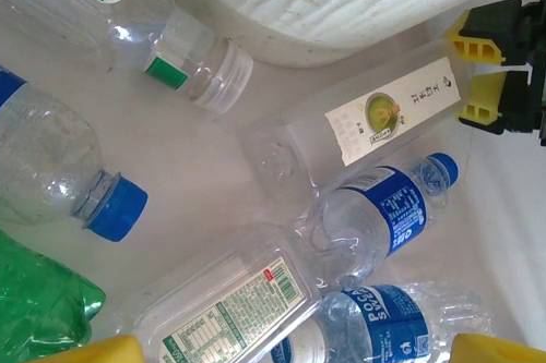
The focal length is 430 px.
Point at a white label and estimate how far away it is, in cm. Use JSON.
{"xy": [377, 117], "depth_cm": 26.7}
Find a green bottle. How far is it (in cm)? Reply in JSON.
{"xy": [15, 307], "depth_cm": 16.4}
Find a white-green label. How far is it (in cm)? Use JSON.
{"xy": [202, 348], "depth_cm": 19.5}
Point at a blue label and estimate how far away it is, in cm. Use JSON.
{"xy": [391, 313], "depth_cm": 25.6}
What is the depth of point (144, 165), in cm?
24.7
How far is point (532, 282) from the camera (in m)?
0.435
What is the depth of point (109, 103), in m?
0.240
